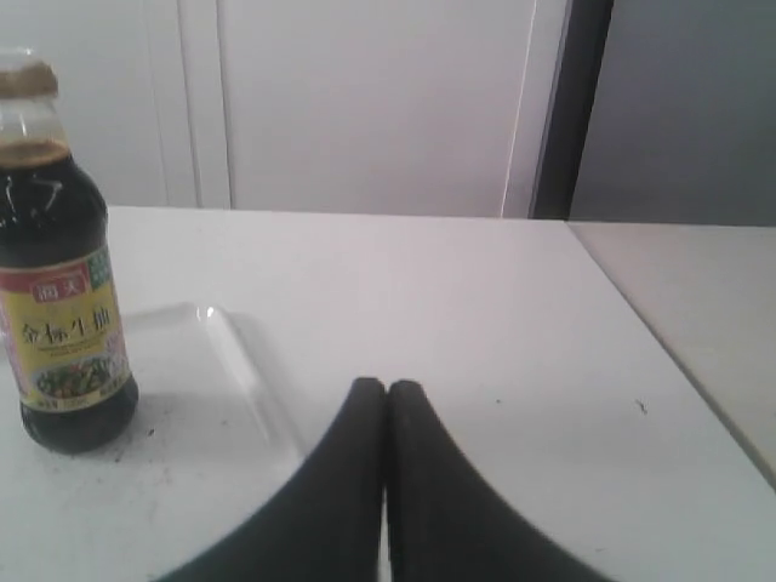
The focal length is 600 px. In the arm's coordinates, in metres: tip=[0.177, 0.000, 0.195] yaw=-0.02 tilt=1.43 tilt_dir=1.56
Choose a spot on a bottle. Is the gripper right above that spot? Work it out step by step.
Bottle: at (61, 321)
Where the gripper would land: below the picture
Error right in the picture ≈ -0.179 m
Error up in the picture ≈ 0.190 m
Picture right, in the arm's axes = (cos(yaw), sin(yaw)) = (cos(-0.02), sin(-0.02)) = (1.000, -0.020)
Picture up, in the arm's axes = (-sin(yaw), cos(yaw)) = (0.020, 1.000)
Move = error right × picture right + error up × picture up = -0.179 × (1.000, -0.020) + 0.190 × (0.020, 1.000) = (-0.175, 0.194) m
Goal = tip + move = (0.177, 0.000) + (-0.175, 0.194) = (0.002, 0.194) m
Distance to move = √((-0.175)² + 0.194²) = 0.261 m
Lined up (within 0.02 m)? 0.261 ≥ 0.02, so no
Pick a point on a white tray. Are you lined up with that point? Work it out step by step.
White tray: at (123, 512)
Where the gripper would land: below the picture
Error right in the picture ≈ -0.146 m
Error up in the picture ≈ 0.142 m
Picture right, in the arm's axes = (cos(yaw), sin(yaw)) = (cos(-0.02), sin(-0.02)) = (1.000, -0.020)
Picture up, in the arm's axes = (-sin(yaw), cos(yaw)) = (0.020, 1.000)
Move = error right × picture right + error up × picture up = -0.146 × (1.000, -0.020) + 0.142 × (0.020, 1.000) = (-0.143, 0.145) m
Goal = tip + move = (0.177, 0.000) + (-0.143, 0.145) = (0.034, 0.145) m
Distance to move = √((-0.143)² + 0.145²) = 0.204 m
Lined up (within 0.02 m)? 0.204 ≥ 0.02, so no
